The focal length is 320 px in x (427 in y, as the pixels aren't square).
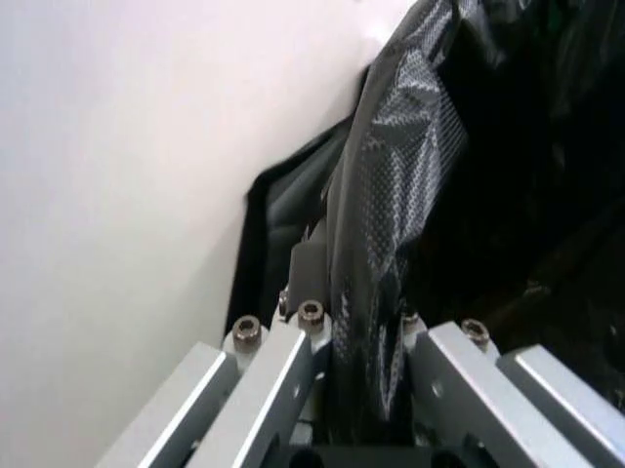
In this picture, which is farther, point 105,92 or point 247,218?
point 247,218

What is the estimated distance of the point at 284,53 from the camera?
1.144 ft

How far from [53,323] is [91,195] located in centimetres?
9.5

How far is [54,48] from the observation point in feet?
0.818

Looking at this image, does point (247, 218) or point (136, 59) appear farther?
point (247, 218)

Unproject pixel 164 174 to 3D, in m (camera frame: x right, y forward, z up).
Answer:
(-0.143, 0.315, 0.044)

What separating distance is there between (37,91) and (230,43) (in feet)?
0.539

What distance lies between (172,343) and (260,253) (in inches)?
4.85

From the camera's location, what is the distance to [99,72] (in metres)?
0.269

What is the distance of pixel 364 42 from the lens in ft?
1.307

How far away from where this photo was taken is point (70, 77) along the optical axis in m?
0.259

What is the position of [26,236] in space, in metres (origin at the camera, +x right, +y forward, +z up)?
(-0.240, 0.268, -0.002)

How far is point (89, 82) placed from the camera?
0.874ft

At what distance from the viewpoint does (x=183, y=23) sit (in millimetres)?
297

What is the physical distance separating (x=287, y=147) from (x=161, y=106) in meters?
0.138

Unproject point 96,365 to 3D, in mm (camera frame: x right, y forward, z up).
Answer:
(-211, 313, -98)

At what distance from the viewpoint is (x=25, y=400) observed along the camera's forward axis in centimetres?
28.9

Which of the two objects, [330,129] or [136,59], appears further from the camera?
[330,129]

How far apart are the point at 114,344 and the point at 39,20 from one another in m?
0.219

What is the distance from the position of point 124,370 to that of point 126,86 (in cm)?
21.2

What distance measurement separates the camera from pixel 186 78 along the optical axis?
0.308 meters
